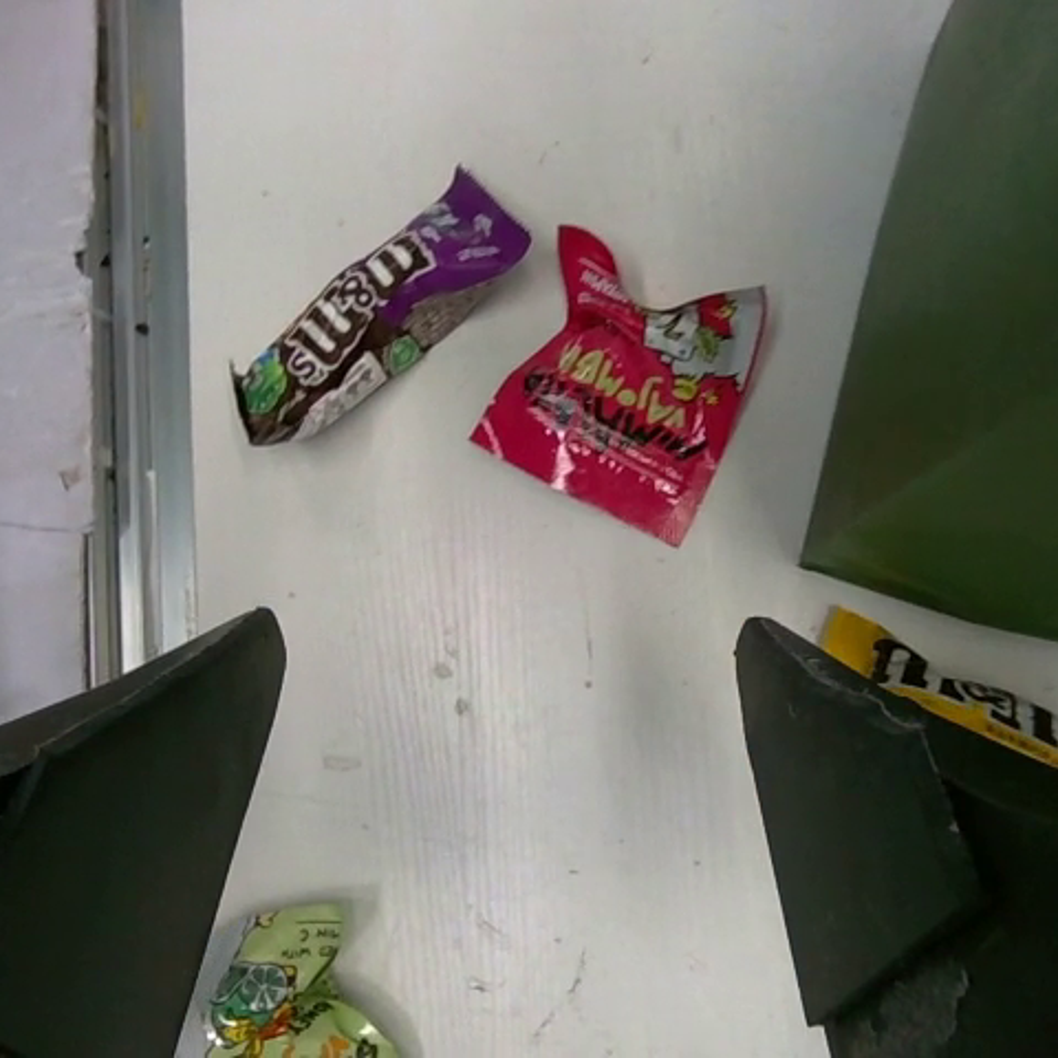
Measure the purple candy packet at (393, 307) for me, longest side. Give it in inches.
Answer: 4.9 in.
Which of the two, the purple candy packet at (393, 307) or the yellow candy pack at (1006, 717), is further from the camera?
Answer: The purple candy packet.
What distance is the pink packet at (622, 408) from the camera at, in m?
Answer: 0.322 m.
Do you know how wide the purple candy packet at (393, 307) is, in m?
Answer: 0.043 m.
